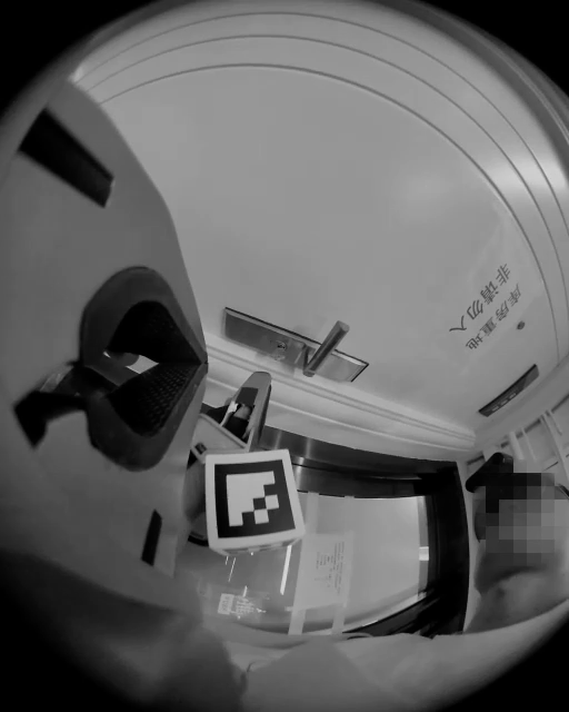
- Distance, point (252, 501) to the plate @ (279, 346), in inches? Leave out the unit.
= 11.4
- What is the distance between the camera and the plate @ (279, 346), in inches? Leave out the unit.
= 13.9
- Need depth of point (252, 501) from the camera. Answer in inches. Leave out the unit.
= 3.6
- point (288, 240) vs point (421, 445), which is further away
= point (421, 445)
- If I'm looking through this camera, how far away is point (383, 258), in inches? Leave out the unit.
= 8.5
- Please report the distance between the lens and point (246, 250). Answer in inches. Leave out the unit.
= 9.5
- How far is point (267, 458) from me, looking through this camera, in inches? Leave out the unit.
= 4.5
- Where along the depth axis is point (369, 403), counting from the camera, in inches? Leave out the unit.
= 16.2
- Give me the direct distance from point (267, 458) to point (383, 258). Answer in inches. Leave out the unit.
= 11.8
